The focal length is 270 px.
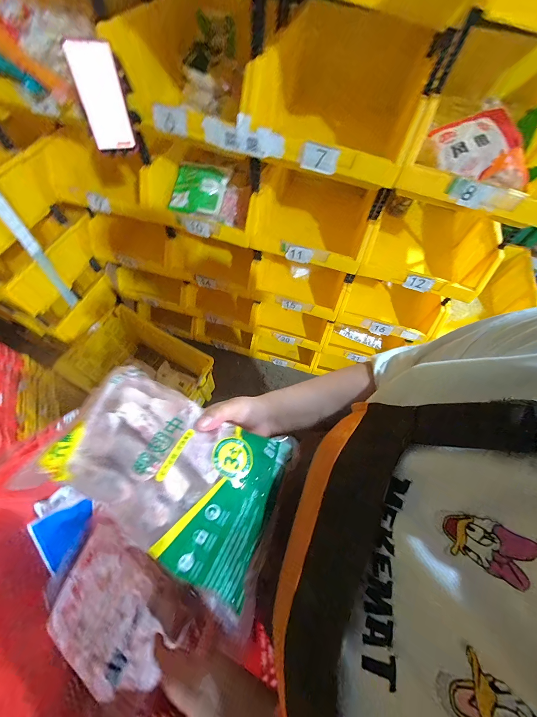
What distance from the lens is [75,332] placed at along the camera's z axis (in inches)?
49.44

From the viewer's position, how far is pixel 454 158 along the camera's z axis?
59.2 centimetres

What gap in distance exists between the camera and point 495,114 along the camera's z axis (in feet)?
1.909

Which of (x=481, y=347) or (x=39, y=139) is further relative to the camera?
(x=39, y=139)

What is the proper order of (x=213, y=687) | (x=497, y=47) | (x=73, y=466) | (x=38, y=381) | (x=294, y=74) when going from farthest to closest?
1. (x=38, y=381)
2. (x=294, y=74)
3. (x=497, y=47)
4. (x=213, y=687)
5. (x=73, y=466)

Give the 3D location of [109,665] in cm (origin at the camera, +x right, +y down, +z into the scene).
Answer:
(-26.9, 52.1, 46.3)

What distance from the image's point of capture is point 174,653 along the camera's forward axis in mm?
395

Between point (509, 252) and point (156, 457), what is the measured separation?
4.927ft

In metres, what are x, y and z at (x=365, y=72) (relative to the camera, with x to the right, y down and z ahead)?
(0.250, -0.740, 0.706)

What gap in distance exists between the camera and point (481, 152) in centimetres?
57.8

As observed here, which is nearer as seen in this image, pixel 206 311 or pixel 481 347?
pixel 481 347

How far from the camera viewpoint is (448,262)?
0.944 metres

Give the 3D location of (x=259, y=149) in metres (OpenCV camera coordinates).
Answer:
(-0.021, -0.457, 0.596)

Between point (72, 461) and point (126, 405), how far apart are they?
77mm

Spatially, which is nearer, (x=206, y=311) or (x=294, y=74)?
(x=294, y=74)

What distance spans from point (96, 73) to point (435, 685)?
0.871 metres

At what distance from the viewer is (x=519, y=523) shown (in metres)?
0.150

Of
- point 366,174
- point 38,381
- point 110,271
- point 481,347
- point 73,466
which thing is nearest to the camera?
point 481,347

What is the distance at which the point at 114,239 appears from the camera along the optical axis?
1.170m

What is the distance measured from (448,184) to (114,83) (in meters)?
0.681

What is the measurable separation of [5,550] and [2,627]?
126 millimetres

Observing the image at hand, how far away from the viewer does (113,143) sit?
57.1 cm

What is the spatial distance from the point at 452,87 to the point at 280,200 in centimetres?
59.0
